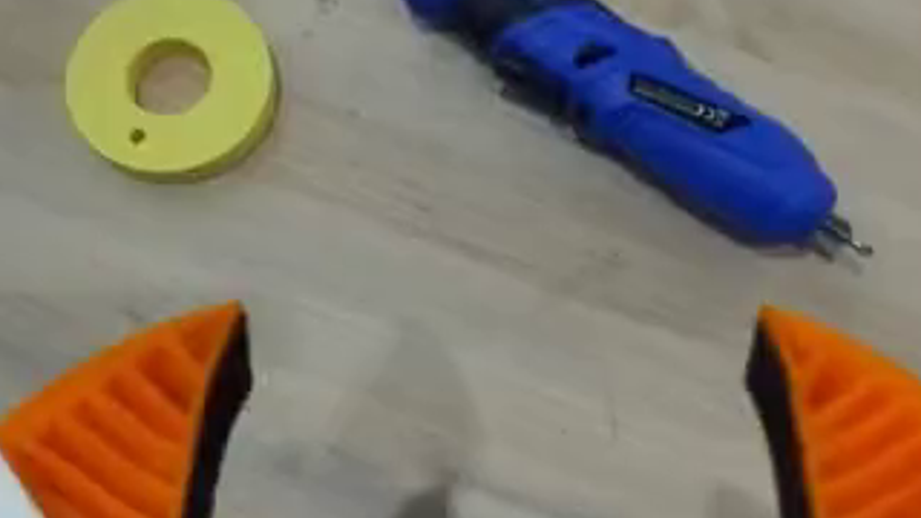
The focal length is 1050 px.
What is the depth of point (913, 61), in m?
0.47
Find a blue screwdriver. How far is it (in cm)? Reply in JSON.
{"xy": [602, 73], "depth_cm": 42.7}
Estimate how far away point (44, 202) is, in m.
0.45
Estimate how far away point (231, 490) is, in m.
0.42
